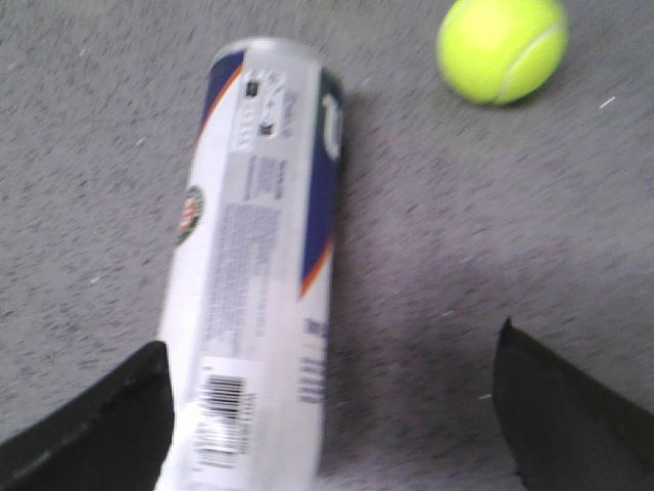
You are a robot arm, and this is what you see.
The forward offset of the can seen at (243, 329) from the gripper's fingertips along the tool axis is 78 mm.
The lateral move that lines the hand up with the can seen at (243, 329) is 36 mm left.
